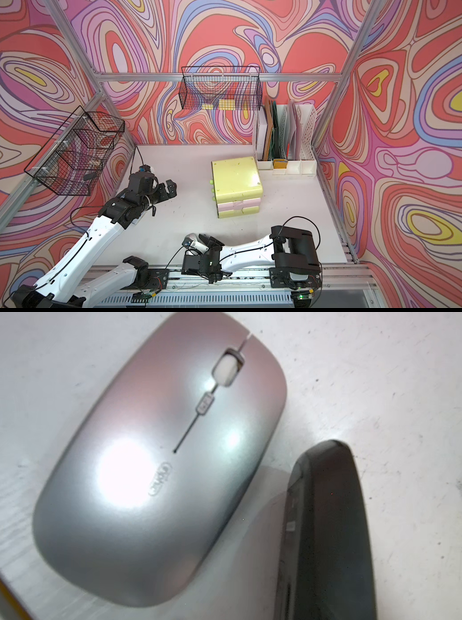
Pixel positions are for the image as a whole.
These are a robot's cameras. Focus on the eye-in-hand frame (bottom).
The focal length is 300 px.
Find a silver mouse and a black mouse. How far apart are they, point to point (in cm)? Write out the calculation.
Silver mouse: pixel (162, 457), depth ~ 9.6 cm
Black mouse: pixel (325, 595), depth ~ 7.9 cm
Gap across the image ~ 6.1 cm
Depth gap = 9.6 - 7.9 = 1.7 cm
Distance = sqrt(gap across the image**2 + depth gap**2) = sqrt(6.1**2 + 1.7**2) = 6.3 cm
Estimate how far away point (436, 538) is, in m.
0.171
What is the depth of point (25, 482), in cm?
10.3
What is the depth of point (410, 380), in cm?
16.9
